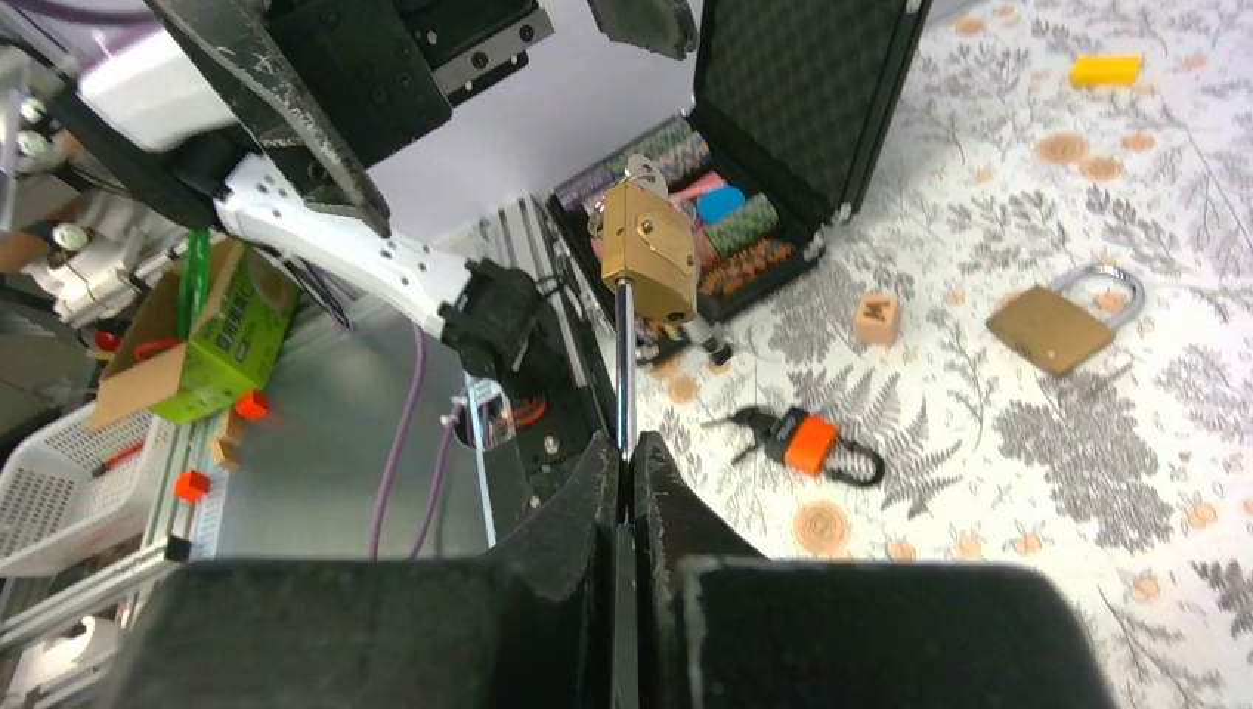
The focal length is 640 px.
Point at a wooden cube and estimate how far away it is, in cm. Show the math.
Location: (876, 315)
Opposite edges: (876, 294), (876, 344)
Size in the image = 344 - 294 = 50 px
Physical size ≈ 4.1 cm
Depth = focal length · physical size / size in the image = 640 · 4.1 / 50 = 52.5 cm
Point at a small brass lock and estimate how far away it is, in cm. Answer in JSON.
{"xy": [650, 242], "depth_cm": 15.1}
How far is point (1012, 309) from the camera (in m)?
0.489
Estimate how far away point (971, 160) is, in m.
0.601
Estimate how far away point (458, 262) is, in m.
0.536
